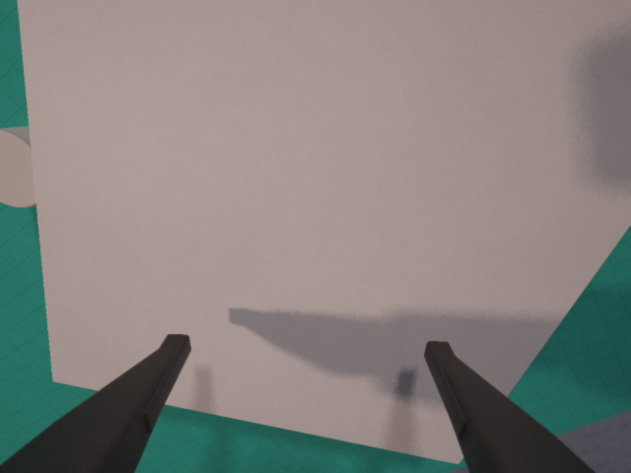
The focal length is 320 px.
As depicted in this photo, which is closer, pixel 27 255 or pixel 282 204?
pixel 282 204

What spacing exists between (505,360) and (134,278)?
154 millimetres

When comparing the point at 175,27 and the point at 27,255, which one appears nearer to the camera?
the point at 175,27

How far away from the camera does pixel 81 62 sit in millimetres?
92

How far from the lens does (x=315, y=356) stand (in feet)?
0.441

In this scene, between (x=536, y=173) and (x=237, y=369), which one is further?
(x=237, y=369)

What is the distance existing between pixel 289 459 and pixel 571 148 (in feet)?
0.776

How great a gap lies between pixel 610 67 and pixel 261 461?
0.269m

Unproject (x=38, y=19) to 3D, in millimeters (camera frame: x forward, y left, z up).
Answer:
(88, 77, 61)

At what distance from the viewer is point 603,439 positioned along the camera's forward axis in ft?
4.686

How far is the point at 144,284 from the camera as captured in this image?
122 millimetres

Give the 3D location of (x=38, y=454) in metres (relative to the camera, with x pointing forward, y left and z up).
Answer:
(0.064, 0.056, -0.044)

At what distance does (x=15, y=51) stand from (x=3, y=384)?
194 mm

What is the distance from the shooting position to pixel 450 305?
0.122 meters

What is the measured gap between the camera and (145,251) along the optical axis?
0.117 meters

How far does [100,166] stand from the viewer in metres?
0.104

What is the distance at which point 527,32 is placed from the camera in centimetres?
8.6
